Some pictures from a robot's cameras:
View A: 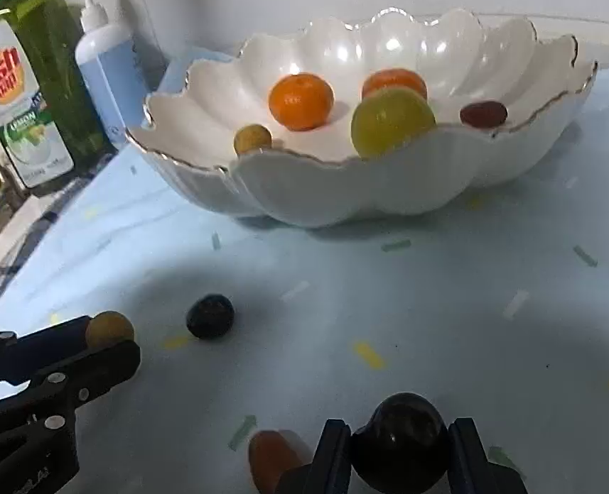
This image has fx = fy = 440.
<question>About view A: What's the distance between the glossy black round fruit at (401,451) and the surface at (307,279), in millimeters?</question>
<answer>113</answer>
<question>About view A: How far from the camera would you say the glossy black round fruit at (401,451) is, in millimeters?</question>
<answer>101</answer>
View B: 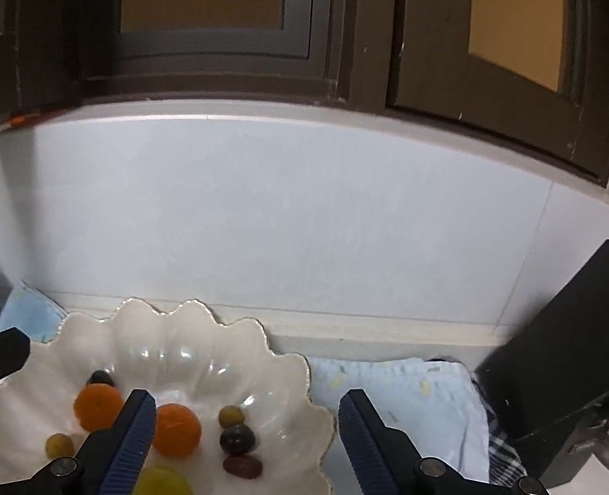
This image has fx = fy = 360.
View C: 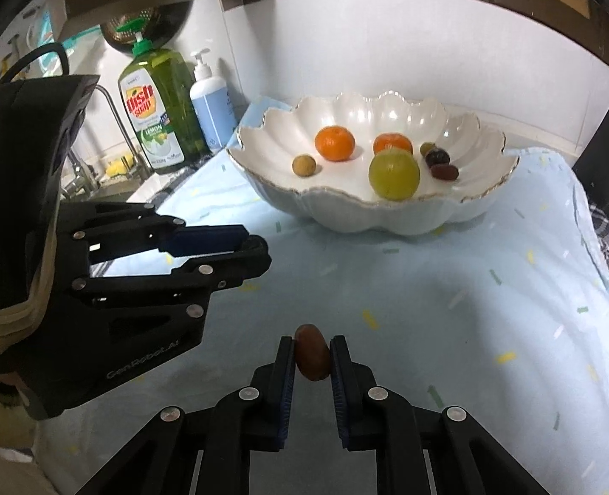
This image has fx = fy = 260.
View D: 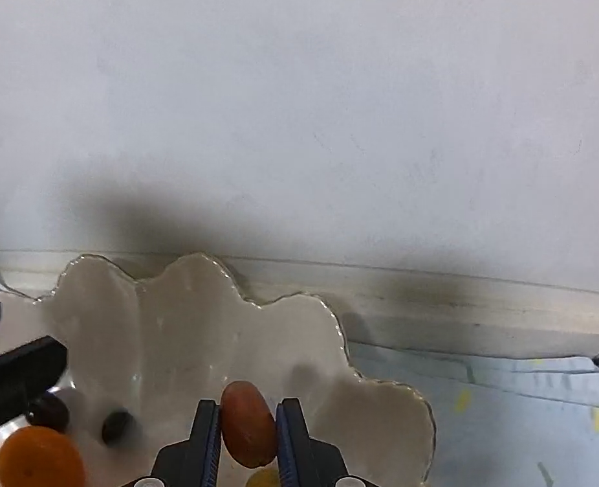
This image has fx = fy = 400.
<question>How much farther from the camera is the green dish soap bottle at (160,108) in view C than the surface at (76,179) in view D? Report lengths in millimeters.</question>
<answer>143</answer>
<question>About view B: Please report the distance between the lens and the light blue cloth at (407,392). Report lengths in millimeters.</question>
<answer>337</answer>
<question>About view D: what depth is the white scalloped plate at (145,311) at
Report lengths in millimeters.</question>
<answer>194</answer>
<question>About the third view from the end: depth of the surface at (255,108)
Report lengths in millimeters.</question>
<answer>303</answer>
